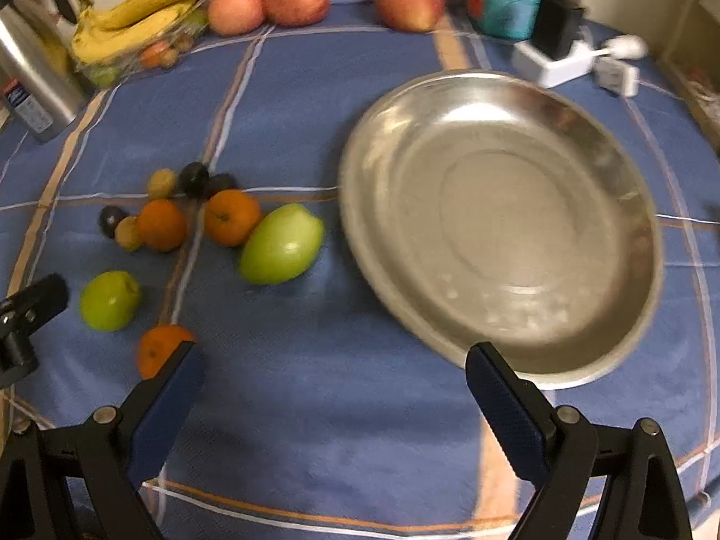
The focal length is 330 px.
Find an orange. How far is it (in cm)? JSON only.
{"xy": [233, 213], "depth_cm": 18.8}
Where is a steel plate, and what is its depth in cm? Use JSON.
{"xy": [496, 215], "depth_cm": 19.9}
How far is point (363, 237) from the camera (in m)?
0.167
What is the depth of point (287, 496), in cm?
14.0
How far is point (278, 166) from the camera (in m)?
0.230
